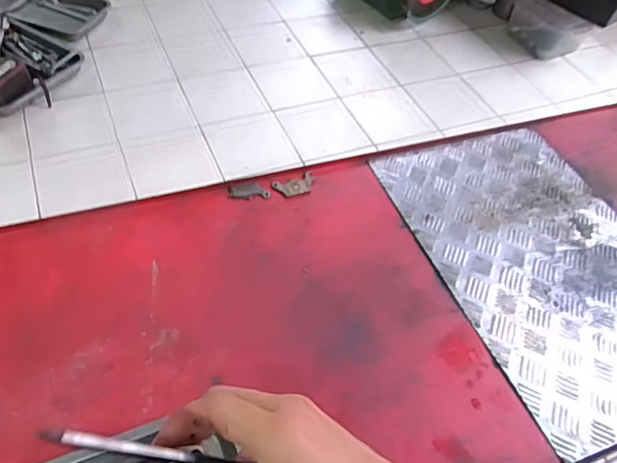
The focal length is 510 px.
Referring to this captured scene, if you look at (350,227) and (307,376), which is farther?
(350,227)

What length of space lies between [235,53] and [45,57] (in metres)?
0.507

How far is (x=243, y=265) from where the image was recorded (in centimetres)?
80.9

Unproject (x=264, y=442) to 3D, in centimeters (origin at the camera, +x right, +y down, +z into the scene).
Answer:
(-2.3, 10.8, 26.2)

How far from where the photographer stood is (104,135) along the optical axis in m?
1.175

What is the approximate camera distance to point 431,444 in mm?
685

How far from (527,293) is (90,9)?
135.7 cm

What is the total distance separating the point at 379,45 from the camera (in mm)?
1513

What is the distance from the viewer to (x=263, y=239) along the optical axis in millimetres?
842

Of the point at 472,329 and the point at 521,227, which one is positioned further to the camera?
the point at 521,227

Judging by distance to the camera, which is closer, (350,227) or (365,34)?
(350,227)

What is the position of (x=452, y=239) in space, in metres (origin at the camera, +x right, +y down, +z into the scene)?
(0.247, 0.014, 0.895)

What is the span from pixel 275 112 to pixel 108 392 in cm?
83.8

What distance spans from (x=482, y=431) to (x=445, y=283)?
8.94 inches

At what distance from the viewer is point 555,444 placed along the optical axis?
27.96 inches

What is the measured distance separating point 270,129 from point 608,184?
2.383 ft

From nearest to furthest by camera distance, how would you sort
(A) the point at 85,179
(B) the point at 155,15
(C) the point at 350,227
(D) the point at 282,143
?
(C) the point at 350,227 < (A) the point at 85,179 < (D) the point at 282,143 < (B) the point at 155,15

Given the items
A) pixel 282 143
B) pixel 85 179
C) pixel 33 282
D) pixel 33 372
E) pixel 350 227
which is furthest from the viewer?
pixel 282 143

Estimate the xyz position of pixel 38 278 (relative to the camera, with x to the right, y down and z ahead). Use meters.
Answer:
(-0.405, 0.070, 0.735)

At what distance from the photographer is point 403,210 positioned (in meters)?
0.926

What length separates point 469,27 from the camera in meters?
1.586

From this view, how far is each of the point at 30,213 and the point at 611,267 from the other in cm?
109.2

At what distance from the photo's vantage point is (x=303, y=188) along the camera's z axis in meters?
0.918
